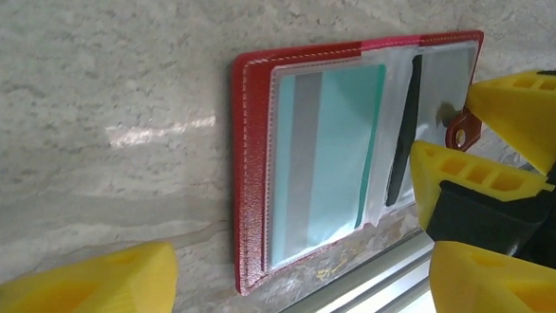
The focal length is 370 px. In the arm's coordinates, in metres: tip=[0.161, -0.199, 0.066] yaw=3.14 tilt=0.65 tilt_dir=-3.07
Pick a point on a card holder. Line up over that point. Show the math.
Card holder: at (240, 178)
Where the gripper would land: (207, 169)
Error right in the picture ≈ 0.011 m
Error up in the picture ≈ -0.005 m
Picture right, in the arm's axes = (cos(yaw), sin(yaw)) = (cos(3.14), sin(3.14)) = (-1.000, 0.002)
Picture up, in the arm's axes = (-sin(yaw), cos(yaw)) = (-0.002, -1.000)
Move = error right * picture right + error up * picture up = 0.011 * (-1.000, 0.002) + (-0.005) * (-0.002, -1.000) = (-0.011, 0.005) m
Target = tip + move = (0.161, -0.199) + (-0.011, 0.005) = (0.150, -0.194) m
Distance to move = sqrt((-0.011)^2 + 0.005^2) = 0.012 m
Lined up before the move (within 0.02 m)? 0.012 < 0.02, so yes
